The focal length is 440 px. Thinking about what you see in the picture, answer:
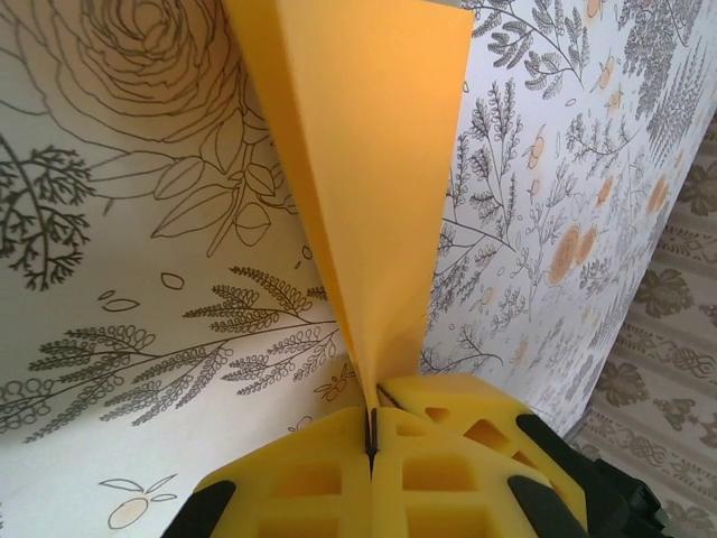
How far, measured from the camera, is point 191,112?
7.8 cm

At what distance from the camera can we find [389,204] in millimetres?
117

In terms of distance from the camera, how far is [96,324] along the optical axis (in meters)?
0.080

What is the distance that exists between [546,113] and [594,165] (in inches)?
3.52

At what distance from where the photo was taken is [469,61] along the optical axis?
13.1 cm

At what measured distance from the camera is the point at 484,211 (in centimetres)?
17.3

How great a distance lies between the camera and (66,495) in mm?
88

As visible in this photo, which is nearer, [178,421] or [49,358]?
[49,358]

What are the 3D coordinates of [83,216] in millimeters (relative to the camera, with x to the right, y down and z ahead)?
(-46, -9, 72)

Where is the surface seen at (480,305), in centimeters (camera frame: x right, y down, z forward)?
(5.5, 1.7, 20.5)

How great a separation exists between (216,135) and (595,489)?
0.420ft

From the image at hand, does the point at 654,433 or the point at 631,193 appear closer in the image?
the point at 631,193

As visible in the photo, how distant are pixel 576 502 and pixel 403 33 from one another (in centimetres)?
12.7

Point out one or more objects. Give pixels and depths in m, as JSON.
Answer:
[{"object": "paper", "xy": [370, 168], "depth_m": 0.107}]

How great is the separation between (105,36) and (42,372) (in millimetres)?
57

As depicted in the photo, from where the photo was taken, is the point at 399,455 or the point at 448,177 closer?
the point at 399,455

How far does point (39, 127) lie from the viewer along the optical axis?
63mm

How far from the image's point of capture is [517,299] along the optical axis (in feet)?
0.781
